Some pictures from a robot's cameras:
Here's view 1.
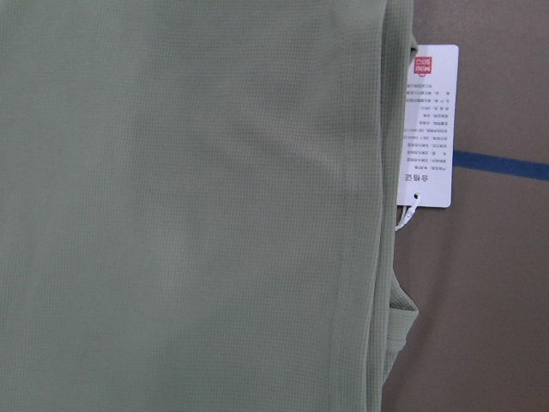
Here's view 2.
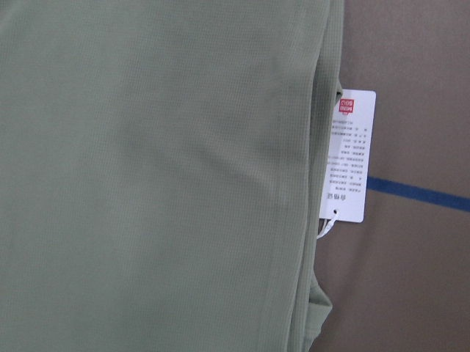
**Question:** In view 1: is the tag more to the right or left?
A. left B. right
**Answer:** B

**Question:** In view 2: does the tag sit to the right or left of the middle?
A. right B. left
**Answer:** A

